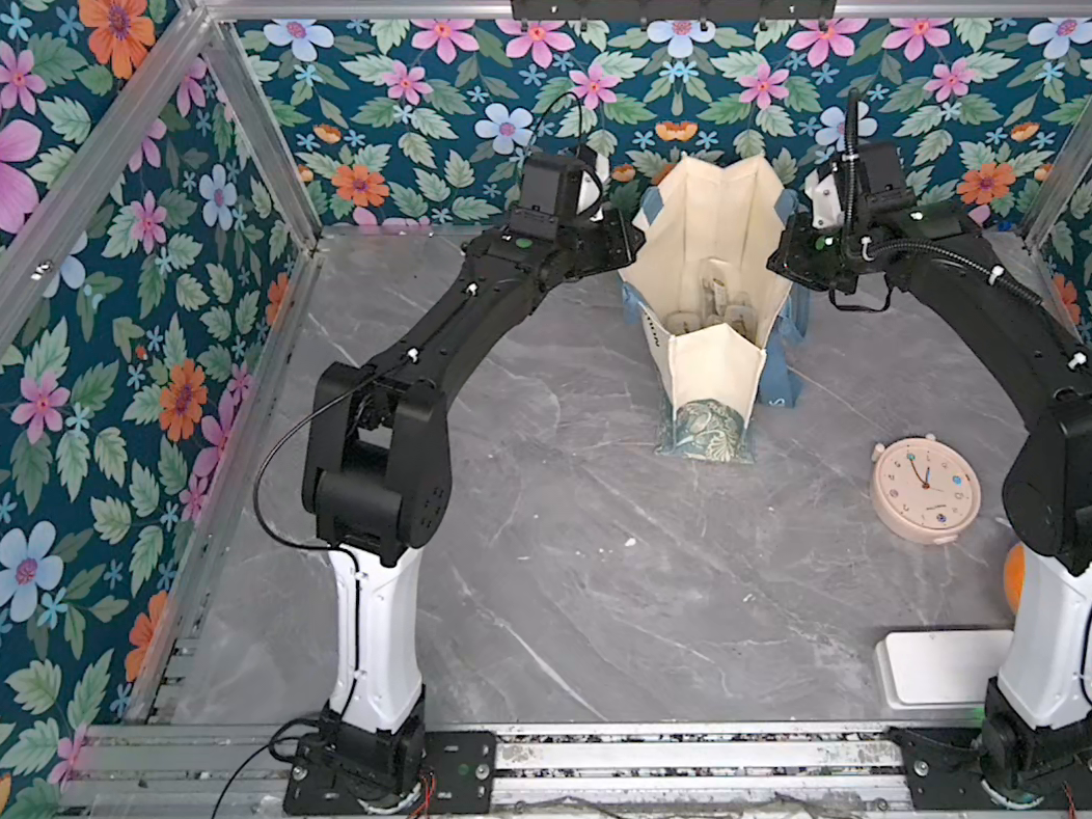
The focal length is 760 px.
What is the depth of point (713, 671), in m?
0.821
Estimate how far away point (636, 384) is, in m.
1.054
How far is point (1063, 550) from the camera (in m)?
0.533
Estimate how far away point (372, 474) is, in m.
0.556
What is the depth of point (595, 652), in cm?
83.9
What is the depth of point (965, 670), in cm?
78.5
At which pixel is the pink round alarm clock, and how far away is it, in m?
(926, 488), 0.922 m
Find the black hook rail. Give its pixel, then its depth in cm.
(620, 8), 93.9 cm
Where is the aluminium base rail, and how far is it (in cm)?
(136, 804), 75.1 cm
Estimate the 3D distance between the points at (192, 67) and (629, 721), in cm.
94.1
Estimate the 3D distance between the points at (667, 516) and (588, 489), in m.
0.106
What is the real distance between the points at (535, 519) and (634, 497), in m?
0.125
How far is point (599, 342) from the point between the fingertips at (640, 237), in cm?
21.2
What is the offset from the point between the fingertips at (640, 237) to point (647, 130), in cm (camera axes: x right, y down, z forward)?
1.1, -17.3, 17.7
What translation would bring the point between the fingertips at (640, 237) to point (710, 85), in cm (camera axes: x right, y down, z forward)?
9.9, -22.2, 11.7
